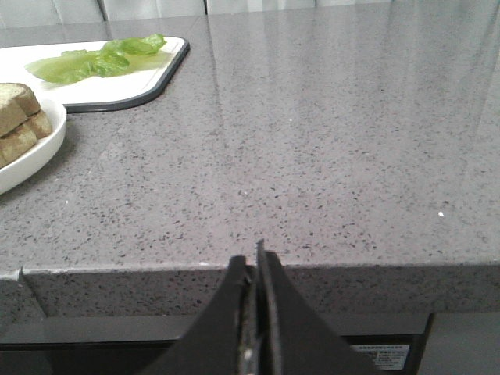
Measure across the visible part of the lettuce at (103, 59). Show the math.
Physical span ≈ 13.7 cm
Opposite edges: (35, 75), (160, 47)
Apparent span = sqrt((160 - 35)^2 + (75 - 47)^2) = 128 px
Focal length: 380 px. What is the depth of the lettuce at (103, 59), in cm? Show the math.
Depth = focal length * physical span / apparent span = 380 * 13.7 / 128 = 40.7 cm
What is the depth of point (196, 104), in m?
0.372
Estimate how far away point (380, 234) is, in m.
0.204
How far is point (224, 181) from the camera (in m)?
0.257
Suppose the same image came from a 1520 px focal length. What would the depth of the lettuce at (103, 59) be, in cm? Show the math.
Depth = focal length * physical span / apparent span = 1520 * 13.7 / 128 = 162.7 cm
